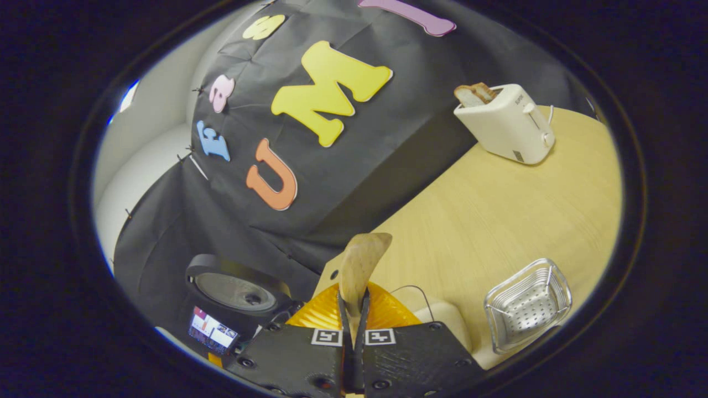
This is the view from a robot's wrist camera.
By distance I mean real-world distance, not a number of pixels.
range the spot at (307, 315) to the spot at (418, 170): 57.2 cm
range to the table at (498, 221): 26.1 cm
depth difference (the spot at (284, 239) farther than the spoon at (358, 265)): 90.9 cm
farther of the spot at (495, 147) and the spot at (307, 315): The spot at (495, 147)
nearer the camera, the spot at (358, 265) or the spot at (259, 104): The spot at (358, 265)
